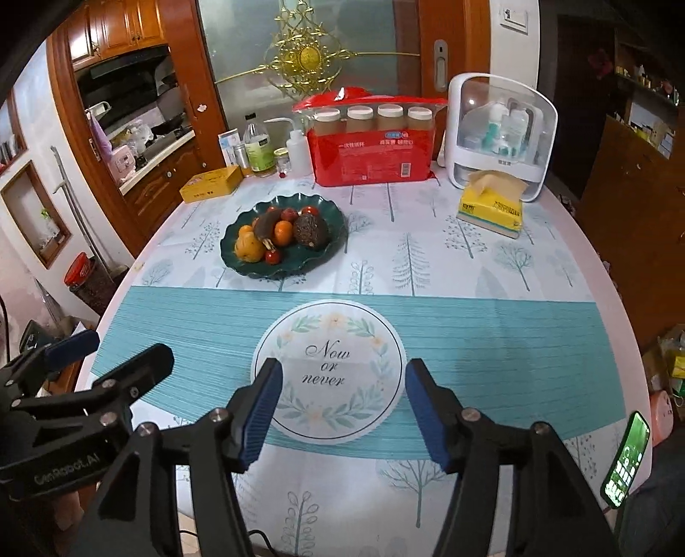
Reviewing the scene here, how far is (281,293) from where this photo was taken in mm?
402

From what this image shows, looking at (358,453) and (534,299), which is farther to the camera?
(534,299)

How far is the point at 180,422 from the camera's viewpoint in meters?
0.280

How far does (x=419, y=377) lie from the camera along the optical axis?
0.326ft

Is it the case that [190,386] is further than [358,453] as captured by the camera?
Yes

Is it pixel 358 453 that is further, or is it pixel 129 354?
pixel 129 354

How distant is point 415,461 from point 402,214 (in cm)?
43.5

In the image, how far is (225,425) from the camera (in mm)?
70

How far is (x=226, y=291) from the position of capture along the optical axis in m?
0.416

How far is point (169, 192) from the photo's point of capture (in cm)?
133.3

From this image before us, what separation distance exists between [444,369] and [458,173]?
0.456 meters

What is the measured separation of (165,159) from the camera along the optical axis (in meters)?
1.226

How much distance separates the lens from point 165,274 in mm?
465

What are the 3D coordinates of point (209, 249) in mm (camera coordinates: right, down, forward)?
(-281, -96, 495)

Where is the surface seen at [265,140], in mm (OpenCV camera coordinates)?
(-211, -418, 597)

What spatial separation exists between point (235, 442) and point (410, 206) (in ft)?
1.754

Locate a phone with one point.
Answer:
(625,459)

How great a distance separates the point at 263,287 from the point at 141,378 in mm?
332
